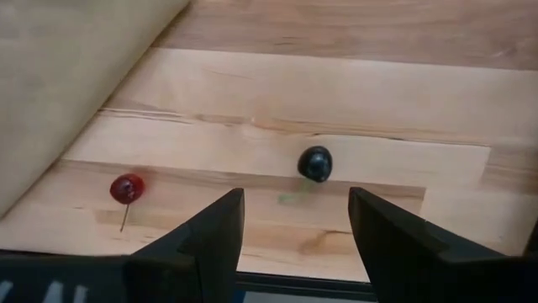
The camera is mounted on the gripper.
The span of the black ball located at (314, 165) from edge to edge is 2.3 centimetres.
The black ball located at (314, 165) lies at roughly 18.7 centimetres from the camera.
